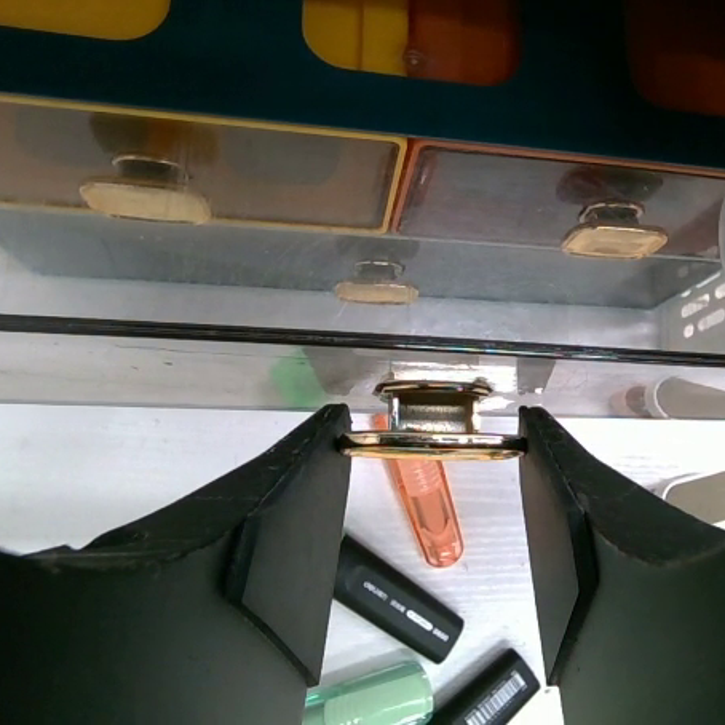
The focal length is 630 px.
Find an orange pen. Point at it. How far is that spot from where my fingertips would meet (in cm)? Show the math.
Where the fingertips would meet: pixel (431, 419), depth: about 14.9 cm
Orange pen: pixel (422, 484), depth: about 30.8 cm
Ahead = object depth - fingertip depth = 30.8 - 14.9 = 15.9 cm
Right of the fingertips: about -1.1 cm
Down from the fingertips: about 5.0 cm
Distance = sqrt(ahead^2 + right^2 + down^2) = sqrt(15.9^2 + (-1.1)^2 + 5.0^2) = 16.7 cm
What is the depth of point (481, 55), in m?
0.200
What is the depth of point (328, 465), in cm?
12.1
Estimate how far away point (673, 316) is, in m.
0.357
